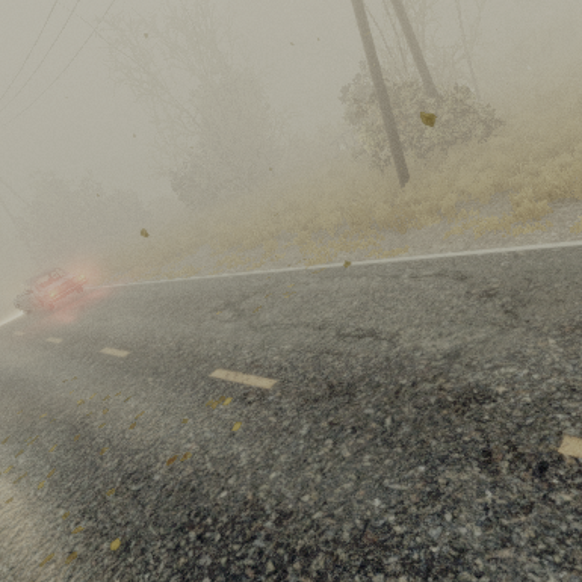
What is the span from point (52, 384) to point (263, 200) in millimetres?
14404

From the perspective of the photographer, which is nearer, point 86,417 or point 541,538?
point 541,538

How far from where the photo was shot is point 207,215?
25509 millimetres

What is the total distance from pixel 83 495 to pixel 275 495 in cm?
292

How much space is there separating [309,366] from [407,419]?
77.0 inches

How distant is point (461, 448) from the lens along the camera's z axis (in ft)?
12.6

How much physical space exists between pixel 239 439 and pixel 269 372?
1.28 metres

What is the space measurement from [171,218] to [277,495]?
29.6 m

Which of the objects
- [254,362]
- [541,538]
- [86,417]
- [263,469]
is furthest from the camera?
[86,417]

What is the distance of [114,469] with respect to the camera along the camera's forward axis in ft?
19.9

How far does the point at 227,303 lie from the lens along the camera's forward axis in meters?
10.4

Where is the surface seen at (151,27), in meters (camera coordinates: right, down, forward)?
(-7.73, -14.60, 27.57)

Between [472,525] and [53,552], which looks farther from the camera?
[53,552]

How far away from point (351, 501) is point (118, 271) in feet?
70.7

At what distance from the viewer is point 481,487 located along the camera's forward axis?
11.3 ft

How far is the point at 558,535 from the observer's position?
9.48ft

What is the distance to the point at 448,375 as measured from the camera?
15.6ft

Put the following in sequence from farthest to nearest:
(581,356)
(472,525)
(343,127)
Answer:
(343,127), (581,356), (472,525)

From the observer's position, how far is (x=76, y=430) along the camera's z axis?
7717mm

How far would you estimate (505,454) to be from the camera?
3.60 m

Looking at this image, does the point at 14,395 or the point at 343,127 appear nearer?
the point at 14,395
